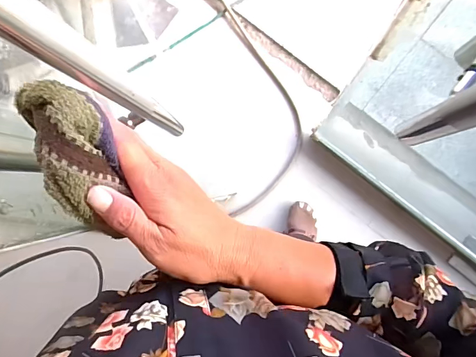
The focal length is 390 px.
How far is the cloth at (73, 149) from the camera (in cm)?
25.1
